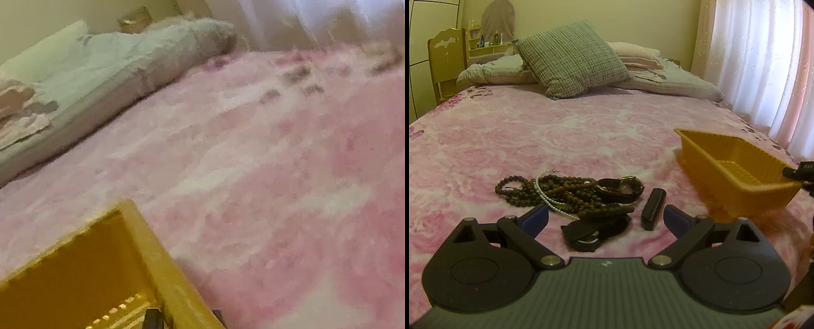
Measured from the camera, the point at (153, 125) is 31.0 inches away.
Measured from the camera, the yellow tray located at (64, 297) is 11.6 inches away.
Measured from the camera, the point at (347, 67) is 22.9 inches away.
Measured from the camera, the point at (272, 86) is 26.1 inches away.
Measured from the camera, the point at (106, 138) is 33.5 inches away.
Measured from the camera, the point at (392, 18) is 46.9 inches away.
Straight-line distance, the yellow tray located at (64, 297) to the point at (153, 125): 20.4 inches.
The actual distance between the point at (272, 86) and the point at (181, 111) is close to 7.2 inches.
